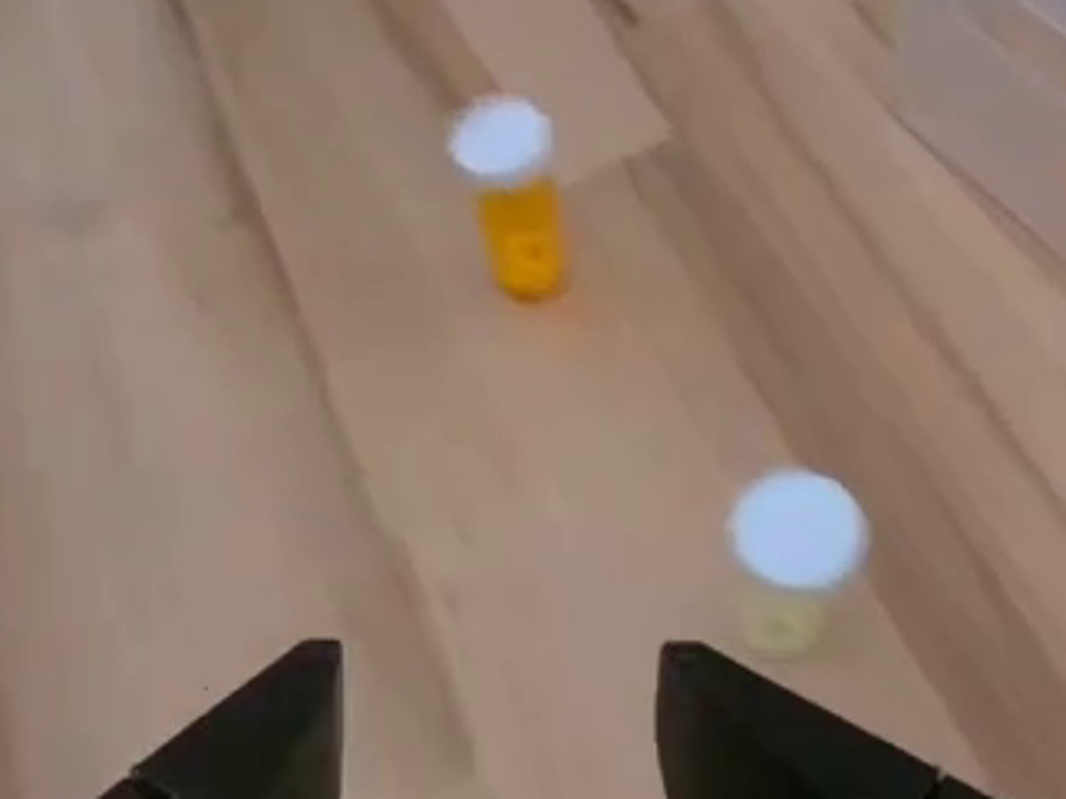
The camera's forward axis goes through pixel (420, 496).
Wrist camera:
(1) Give three numbers, x, y, z, in cm: the position of the small white-capped medicine bottle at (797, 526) relative to the camera, with axes x right, y up, z backward.
Solution: (7.6, -0.6, -21.6)
